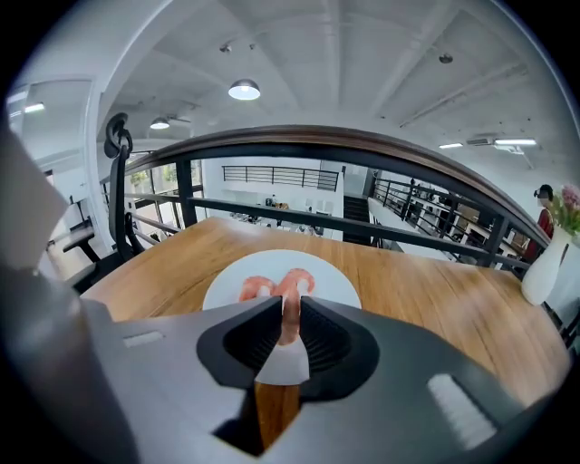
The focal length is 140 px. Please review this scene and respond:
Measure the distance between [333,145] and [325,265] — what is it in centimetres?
26.2

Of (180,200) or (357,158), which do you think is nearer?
(357,158)

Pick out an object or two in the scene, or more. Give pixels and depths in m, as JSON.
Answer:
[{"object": "white plate", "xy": [336, 287], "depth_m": 0.142}]

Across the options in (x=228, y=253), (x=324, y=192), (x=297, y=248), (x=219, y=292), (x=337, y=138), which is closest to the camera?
(x=219, y=292)

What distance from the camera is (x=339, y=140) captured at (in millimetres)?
260

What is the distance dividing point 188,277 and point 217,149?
37.6 centimetres

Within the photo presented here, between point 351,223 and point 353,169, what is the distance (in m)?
6.191

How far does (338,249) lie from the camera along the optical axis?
22.8cm

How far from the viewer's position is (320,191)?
216.24 inches

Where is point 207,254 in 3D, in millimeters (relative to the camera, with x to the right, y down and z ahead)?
(-130, 38, 187)

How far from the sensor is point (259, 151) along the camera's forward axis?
32.4cm

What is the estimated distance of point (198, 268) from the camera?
0.518 feet

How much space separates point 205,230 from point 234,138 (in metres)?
0.260

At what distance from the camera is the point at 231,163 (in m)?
5.795

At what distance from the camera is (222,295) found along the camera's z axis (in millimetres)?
121

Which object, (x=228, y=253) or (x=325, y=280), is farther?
(x=228, y=253)

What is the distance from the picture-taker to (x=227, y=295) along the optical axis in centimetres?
12.2

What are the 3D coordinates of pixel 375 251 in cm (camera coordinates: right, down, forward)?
(15.6, 4.1, 23.1)
